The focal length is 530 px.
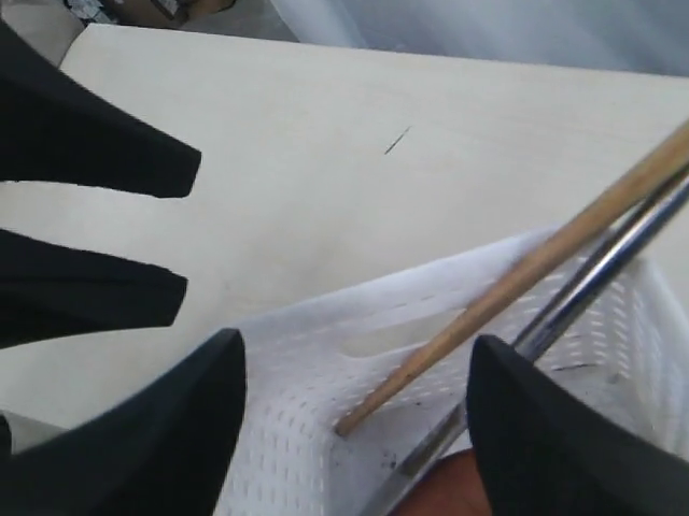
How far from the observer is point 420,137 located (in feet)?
1.027

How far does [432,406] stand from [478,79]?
196 millimetres

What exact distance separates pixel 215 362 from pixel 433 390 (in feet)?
0.423

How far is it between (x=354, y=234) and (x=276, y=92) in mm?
166

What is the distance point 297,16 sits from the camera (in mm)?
824

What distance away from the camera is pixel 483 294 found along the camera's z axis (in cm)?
15.6

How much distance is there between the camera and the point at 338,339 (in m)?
0.171

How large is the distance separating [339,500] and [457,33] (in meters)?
0.637

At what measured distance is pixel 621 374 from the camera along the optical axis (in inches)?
7.66

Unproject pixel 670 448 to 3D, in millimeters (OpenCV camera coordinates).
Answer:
(108, 70, 177)

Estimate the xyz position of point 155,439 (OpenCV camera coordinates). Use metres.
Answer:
(-0.025, 0.027, 0.071)

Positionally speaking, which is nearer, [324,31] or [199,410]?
[199,410]

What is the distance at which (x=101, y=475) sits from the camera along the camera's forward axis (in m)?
0.060

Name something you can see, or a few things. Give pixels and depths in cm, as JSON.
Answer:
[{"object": "table", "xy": [269, 128], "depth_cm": 38.9}]

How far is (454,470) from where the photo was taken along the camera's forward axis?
19.4 centimetres

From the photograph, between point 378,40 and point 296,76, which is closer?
point 296,76

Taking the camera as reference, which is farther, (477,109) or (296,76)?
(296,76)

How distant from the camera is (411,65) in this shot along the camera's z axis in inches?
13.82
